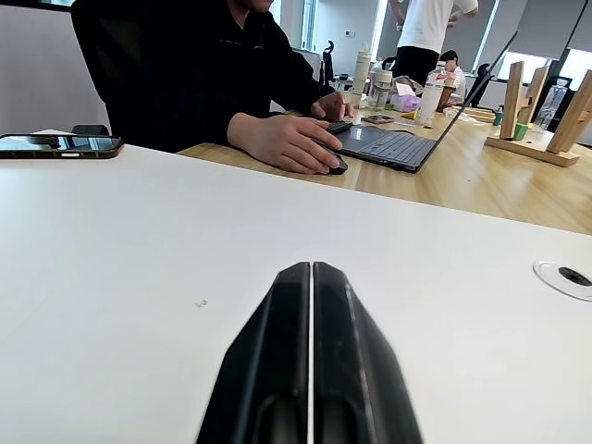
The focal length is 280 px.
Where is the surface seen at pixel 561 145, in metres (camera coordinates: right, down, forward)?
(0.607, -0.222, 0.652)

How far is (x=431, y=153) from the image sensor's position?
0.577 m

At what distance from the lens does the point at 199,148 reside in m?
0.481

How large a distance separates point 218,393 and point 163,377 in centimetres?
11.2

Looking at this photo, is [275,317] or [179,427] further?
[179,427]

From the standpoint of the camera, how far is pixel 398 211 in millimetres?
330

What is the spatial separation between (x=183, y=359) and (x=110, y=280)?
0.284ft

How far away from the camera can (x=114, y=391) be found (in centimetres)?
13.6

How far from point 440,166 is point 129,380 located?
55.1 centimetres

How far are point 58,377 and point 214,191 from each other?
22.3cm

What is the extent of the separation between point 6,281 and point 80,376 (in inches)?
4.04

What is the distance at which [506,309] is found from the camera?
0.215 metres

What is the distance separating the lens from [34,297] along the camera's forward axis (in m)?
0.175

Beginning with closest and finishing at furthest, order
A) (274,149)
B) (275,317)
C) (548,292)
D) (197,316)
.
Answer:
(275,317) → (197,316) → (548,292) → (274,149)

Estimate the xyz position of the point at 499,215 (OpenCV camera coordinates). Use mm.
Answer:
(261, -32, 371)

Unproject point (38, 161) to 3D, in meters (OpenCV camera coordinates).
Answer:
(-0.318, -0.095, 0.335)

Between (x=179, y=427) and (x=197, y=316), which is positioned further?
(x=197, y=316)

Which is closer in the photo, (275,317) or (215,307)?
(275,317)

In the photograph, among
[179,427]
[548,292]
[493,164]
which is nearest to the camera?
[179,427]

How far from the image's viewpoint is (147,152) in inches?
15.61

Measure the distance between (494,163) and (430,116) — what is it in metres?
0.443

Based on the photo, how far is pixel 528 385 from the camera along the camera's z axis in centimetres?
16.3

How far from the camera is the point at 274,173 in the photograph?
1.361ft
